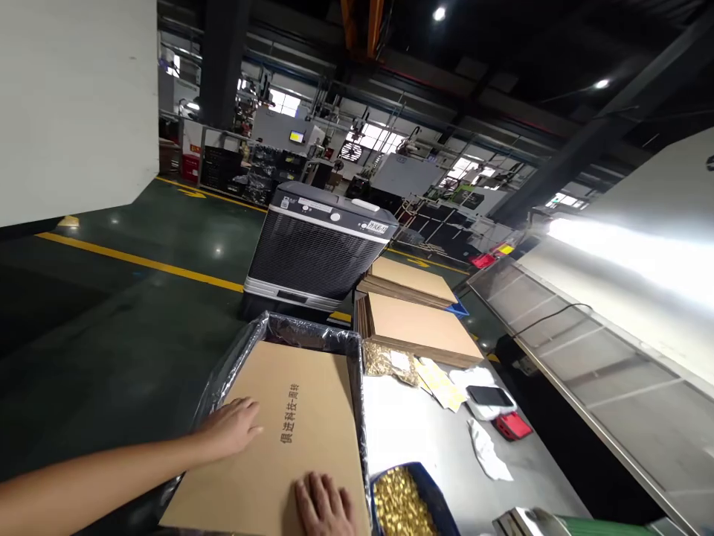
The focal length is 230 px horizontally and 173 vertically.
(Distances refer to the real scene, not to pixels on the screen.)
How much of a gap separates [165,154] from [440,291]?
5.777 metres

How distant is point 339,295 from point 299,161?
116.74 inches

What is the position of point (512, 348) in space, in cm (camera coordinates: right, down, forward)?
(81.9, 57.5, 135.3)

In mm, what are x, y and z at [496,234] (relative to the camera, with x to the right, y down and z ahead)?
(2912, -930, 5332)

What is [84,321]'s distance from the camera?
1.167m

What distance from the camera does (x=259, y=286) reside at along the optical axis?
50.75 inches

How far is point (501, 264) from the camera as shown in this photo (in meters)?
1.497

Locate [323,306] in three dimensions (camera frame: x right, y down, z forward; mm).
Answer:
(-213, 313, 1401)

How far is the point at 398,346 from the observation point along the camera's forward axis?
96.6cm

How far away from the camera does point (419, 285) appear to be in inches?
59.57

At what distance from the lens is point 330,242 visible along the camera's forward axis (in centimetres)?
112.4

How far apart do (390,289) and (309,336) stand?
598 mm

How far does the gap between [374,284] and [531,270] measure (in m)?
0.819

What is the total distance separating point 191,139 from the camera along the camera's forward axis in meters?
3.250

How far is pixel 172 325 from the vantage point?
54.59 inches

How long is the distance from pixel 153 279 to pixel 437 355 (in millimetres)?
2010

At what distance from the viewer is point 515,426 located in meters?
0.867

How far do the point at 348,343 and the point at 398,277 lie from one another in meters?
0.853
